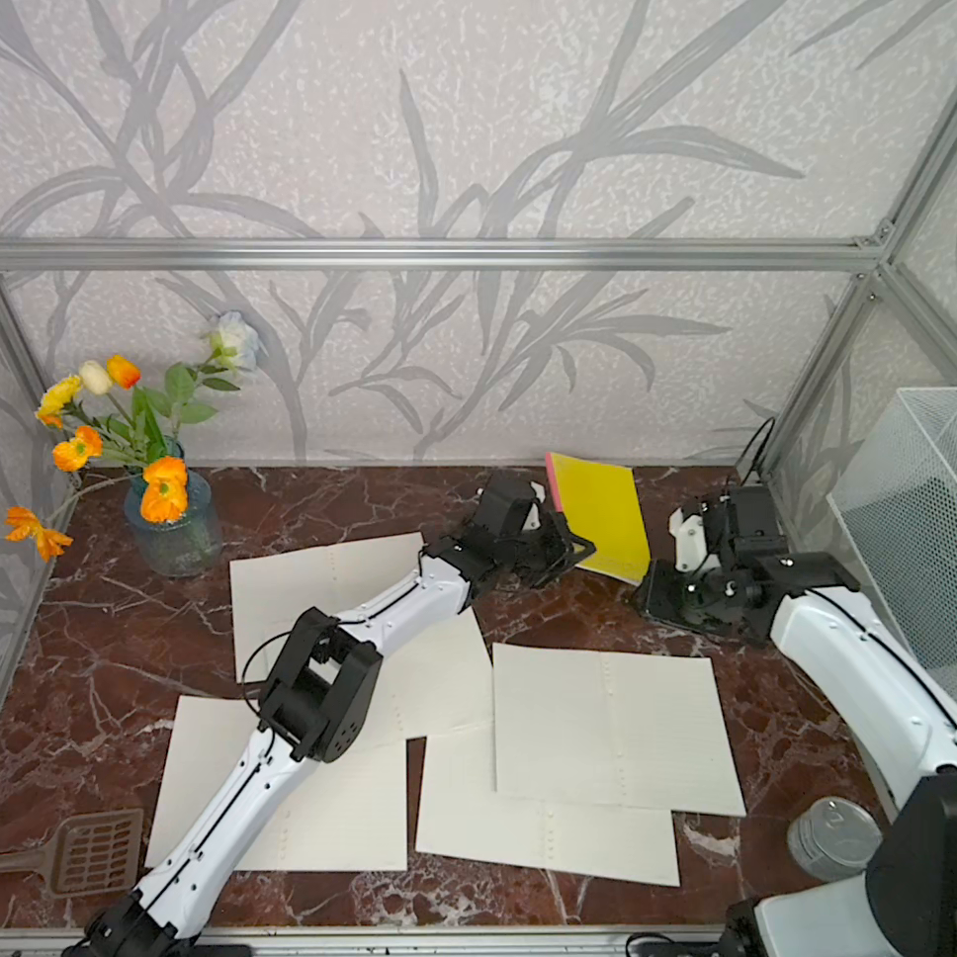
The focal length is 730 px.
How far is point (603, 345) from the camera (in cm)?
111.1
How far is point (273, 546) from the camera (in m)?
1.13
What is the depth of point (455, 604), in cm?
81.3
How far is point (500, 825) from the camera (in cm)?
85.5
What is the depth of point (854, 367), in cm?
105.9
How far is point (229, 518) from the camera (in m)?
1.16
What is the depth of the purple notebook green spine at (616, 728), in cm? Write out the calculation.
True size ≈ 20.8 cm
Endpoints: (616, 651), (616, 806)
Size in pixels = 806 - 651 = 155 px
Distance = focal length × true size / size in pixels = 730 × 20.8 / 155 = 98.0 cm
